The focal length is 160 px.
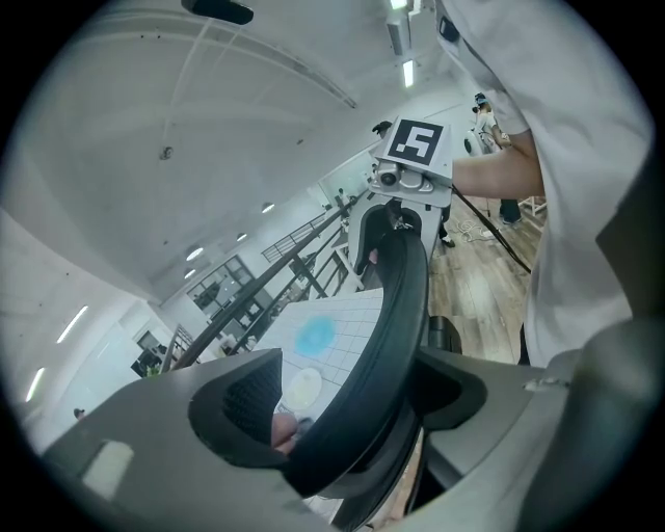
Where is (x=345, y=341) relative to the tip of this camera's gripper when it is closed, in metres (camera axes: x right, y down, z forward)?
(0.030, 0.244, 0.477)

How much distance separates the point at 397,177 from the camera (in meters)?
0.167

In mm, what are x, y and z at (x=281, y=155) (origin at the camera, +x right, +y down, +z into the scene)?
(-1464, -2977, 3569)

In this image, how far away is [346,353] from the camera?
53.2 centimetres

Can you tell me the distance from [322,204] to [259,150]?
3720 millimetres

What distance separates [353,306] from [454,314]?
1.025 m

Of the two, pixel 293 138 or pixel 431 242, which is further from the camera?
pixel 293 138

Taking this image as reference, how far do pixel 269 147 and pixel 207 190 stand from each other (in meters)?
1.827

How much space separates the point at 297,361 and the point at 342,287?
1.472 metres

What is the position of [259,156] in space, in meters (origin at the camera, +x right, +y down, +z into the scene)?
(-1.869, -2.692, 3.156)

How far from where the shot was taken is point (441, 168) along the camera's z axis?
0.137 meters

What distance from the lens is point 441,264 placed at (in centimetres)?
170.0

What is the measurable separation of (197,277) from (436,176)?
765.2 centimetres

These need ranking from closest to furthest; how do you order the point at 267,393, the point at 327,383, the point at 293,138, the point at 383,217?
1. the point at 267,393
2. the point at 383,217
3. the point at 327,383
4. the point at 293,138

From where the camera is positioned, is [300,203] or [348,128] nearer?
[348,128]

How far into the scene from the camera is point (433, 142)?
13.2 cm

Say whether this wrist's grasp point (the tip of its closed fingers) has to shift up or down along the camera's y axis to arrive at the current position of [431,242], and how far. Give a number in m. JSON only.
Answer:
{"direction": "up", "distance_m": 0.080}

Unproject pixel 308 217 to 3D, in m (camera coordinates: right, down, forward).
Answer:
(-1.193, -2.101, 6.532)

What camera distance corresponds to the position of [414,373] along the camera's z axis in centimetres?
7.1

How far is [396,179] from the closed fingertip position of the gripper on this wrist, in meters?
0.182

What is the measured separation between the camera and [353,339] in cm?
57.3

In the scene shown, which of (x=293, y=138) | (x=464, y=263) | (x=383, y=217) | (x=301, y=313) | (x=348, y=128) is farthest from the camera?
(x=348, y=128)

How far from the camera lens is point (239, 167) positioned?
3.072 m

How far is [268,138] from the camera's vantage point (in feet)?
9.340

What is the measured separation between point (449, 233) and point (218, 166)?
15.178 feet

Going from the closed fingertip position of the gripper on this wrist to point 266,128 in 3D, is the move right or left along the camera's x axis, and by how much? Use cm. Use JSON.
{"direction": "left", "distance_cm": 148.5}
